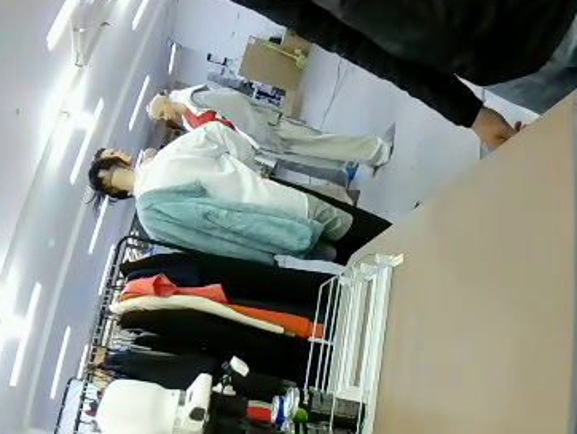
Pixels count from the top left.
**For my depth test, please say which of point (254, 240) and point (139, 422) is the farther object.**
Looks like point (254, 240).

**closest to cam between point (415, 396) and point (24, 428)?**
Should be point (415, 396).

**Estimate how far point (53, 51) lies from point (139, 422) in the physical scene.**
About 3.64 m apart.

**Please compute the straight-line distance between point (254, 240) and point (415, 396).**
I get 1.32 m.

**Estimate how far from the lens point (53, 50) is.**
Point (53, 50) sits about 3.79 m away.

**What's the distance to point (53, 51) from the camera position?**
About 3.80 m from the camera.

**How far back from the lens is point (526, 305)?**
Depth: 0.64 m.

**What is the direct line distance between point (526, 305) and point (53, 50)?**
Roughly 3.94 m in a straight line.

